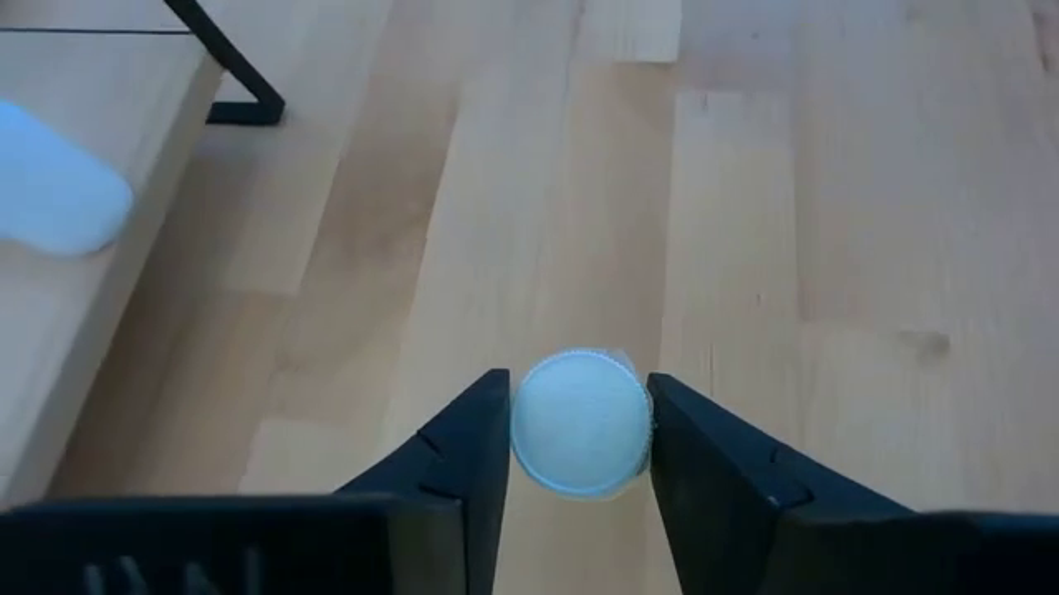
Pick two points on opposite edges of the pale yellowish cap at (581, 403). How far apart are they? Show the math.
Actual span ≈ 2.7 cm
Edges: (581, 347), (581, 498)
Span in pixels = 498 − 347 = 151 px
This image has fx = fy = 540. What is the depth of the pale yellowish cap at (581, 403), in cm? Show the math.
Distance = focal length × actual span / span in pixels = 540 × 2.7 / 151 = 9.7 cm
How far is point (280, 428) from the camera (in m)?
0.19
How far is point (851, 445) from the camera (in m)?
0.17
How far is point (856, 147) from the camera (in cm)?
20.7
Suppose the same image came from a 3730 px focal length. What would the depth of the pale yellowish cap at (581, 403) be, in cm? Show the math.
Distance = focal length × actual span / span in pixels = 3730 × 2.7 / 151 = 66.7 cm
